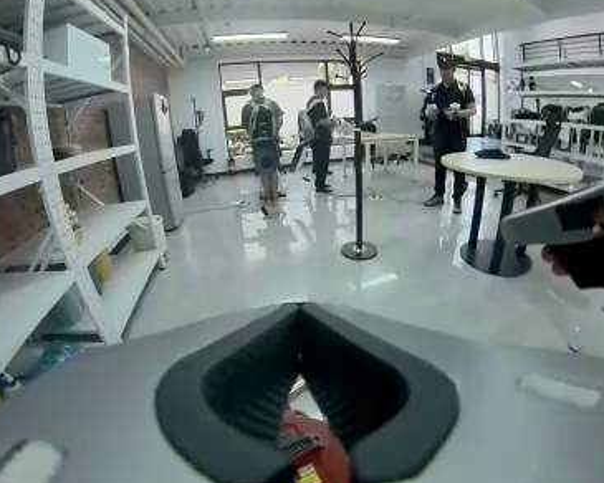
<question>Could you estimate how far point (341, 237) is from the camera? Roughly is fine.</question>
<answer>About 226 cm from the camera.</answer>
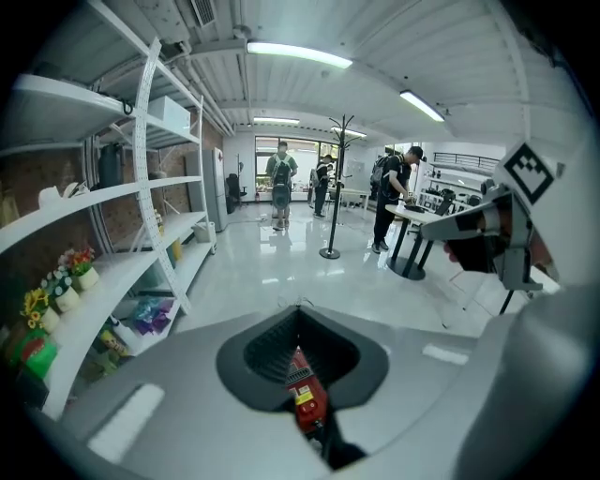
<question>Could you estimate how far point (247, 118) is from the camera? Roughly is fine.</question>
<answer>About 346 cm from the camera.</answer>
